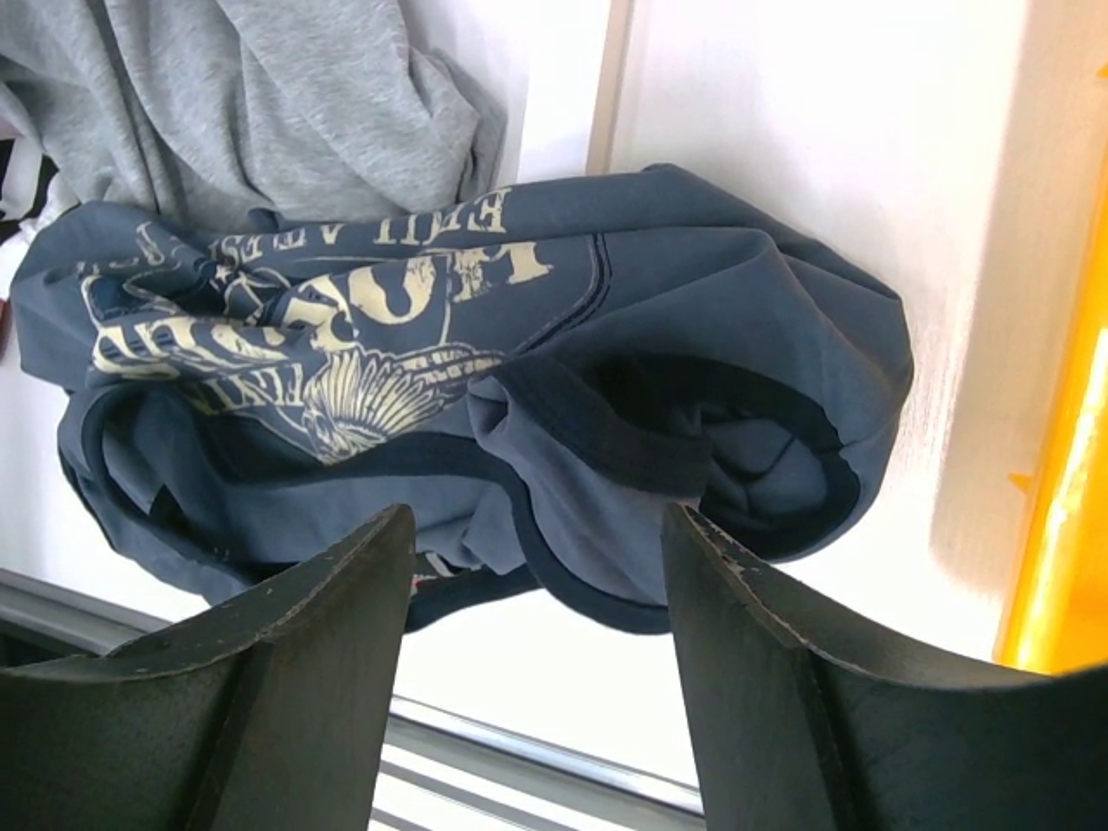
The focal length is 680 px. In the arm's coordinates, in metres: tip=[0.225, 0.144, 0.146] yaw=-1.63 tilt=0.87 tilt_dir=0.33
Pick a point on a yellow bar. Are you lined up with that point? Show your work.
Yellow bar: at (1056, 631)
Going straight down, the gripper lands at: (600, 482)
Gap right in the picture ~ 0.116 m
Gap up in the picture ~ -0.037 m
Picture right, in the arm's axes = (cos(yaw), sin(yaw)) = (cos(-1.63), sin(-1.63)) = (-0.059, -0.998)
Picture up, in the arm's axes = (-sin(yaw), cos(yaw)) = (0.998, -0.059)
Move = gap right * picture right + gap up * picture up = 0.116 * (-0.059, -0.998) + (-0.037) * (0.998, -0.059) = (-0.044, -0.114) m
Goal = tip + move = (0.225, 0.144) + (-0.044, -0.114) = (0.181, 0.030) m
Distance to move = sqrt((-0.044)**2 + (-0.114)**2) = 0.122 m
Lined up (within 0.02 m)? 0.122 >= 0.02, so no
